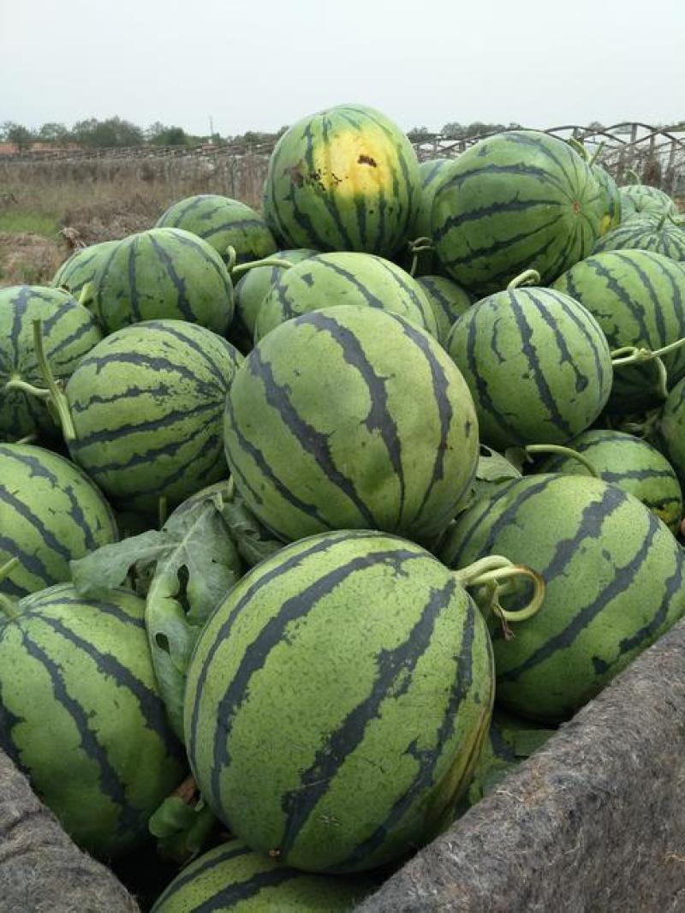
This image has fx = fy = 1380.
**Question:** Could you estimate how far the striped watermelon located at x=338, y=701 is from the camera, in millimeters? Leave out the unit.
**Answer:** 901

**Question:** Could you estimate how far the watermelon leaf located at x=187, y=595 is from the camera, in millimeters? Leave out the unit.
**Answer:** 1082

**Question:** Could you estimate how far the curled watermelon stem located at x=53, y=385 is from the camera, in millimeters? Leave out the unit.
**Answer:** 1257

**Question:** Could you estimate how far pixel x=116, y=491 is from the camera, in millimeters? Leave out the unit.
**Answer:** 1253

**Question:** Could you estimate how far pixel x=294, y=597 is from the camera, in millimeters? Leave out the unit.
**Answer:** 936

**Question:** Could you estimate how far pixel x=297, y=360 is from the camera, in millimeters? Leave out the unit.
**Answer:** 1055

